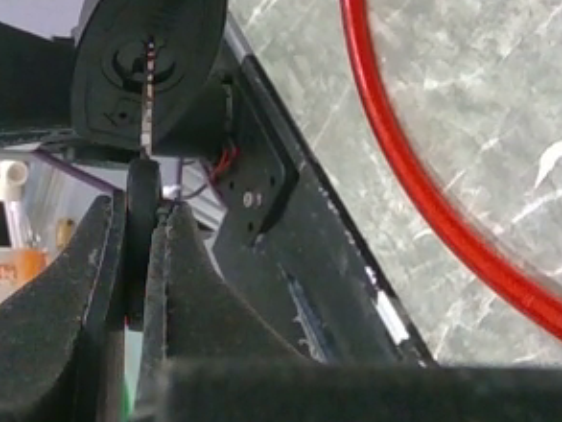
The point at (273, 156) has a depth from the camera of 0.539 m.
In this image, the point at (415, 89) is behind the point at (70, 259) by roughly 0.326 m.
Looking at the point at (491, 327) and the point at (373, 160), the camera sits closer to the point at (491, 327).
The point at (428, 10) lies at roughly 0.425 m from the camera.
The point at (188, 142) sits 0.572 m from the camera.
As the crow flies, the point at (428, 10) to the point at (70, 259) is 0.350 m.
